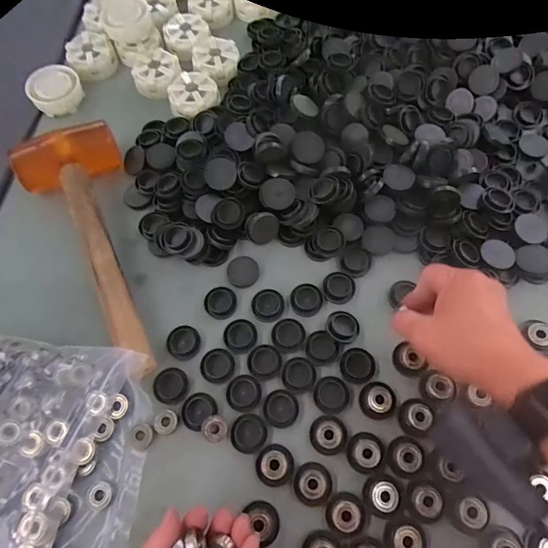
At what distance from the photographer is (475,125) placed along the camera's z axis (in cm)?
45.8

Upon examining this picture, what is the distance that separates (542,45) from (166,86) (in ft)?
1.517

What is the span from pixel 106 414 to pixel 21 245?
0.274 metres

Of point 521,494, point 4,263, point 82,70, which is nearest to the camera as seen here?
point 521,494

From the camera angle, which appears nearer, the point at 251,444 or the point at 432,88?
the point at 251,444

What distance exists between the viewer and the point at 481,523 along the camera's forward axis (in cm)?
31.9

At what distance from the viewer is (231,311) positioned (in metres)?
0.412

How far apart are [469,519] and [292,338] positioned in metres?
0.199

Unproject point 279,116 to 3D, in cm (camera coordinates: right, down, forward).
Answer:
(0.7, -17.9, 47.1)

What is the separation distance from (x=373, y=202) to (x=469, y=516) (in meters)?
0.288

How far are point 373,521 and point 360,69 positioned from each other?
47.7cm

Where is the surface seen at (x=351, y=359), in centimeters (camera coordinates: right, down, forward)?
(7.1, 7.9, 38.5)

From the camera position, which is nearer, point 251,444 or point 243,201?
point 251,444

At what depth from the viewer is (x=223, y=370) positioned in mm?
387

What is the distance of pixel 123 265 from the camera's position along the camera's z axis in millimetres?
420

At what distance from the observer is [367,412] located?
0.368m

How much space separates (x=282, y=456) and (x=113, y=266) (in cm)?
23.7

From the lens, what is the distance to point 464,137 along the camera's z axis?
0.458 metres

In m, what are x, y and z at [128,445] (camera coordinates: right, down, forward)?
(-0.128, 0.151, 0.366)

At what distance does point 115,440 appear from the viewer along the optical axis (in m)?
0.371

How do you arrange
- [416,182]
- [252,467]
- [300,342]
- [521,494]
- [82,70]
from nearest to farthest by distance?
[521,494], [252,467], [300,342], [416,182], [82,70]

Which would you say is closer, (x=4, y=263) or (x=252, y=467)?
(x=252, y=467)

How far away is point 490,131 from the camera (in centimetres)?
45.7
